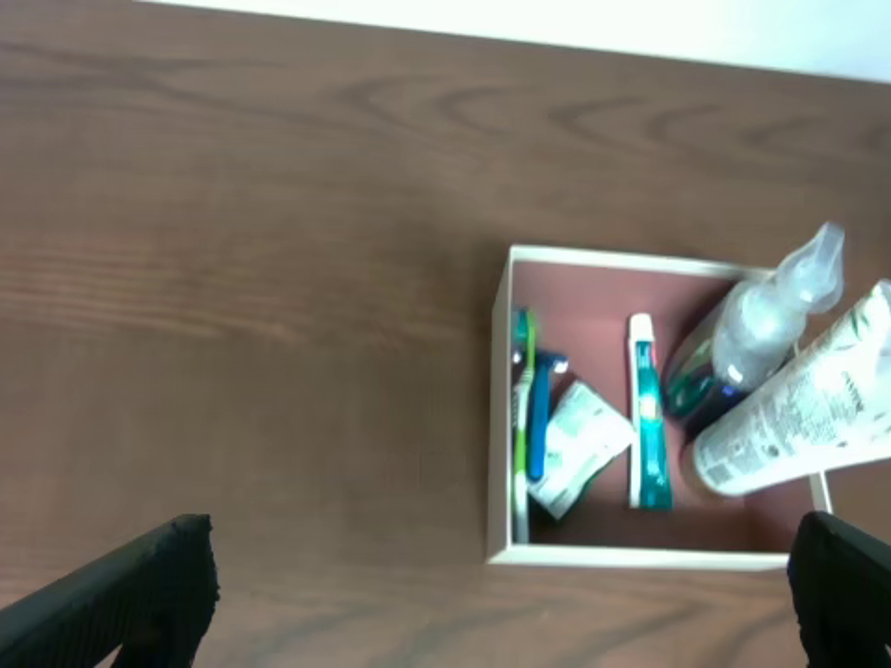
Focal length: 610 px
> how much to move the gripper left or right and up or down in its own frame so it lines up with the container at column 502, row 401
0.2 in to the right; 5.3 in down.
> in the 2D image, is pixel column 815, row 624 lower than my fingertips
Yes.
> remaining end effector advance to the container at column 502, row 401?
10.0 in.
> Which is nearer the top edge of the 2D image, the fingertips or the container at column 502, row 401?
The container at column 502, row 401.
